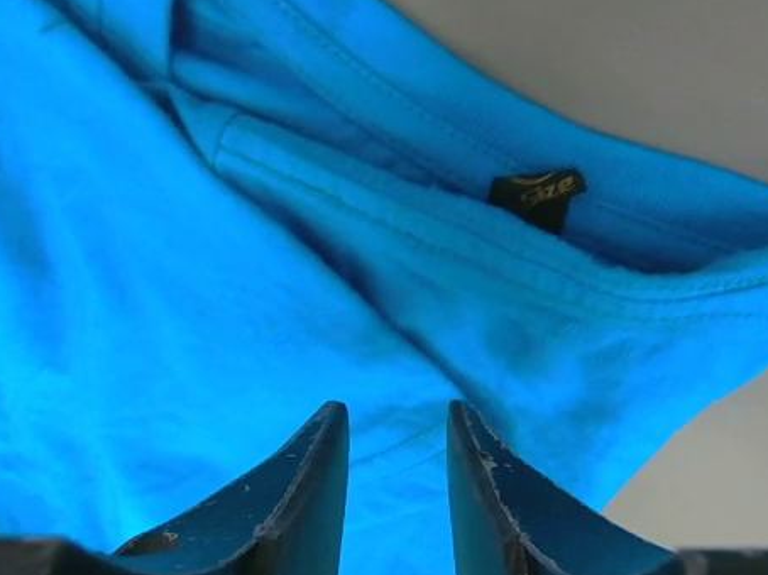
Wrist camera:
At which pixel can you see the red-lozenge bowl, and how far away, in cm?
Not in the image.

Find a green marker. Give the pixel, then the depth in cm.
Not in frame.

Where in the image can you see the small black label?
column 533, row 195

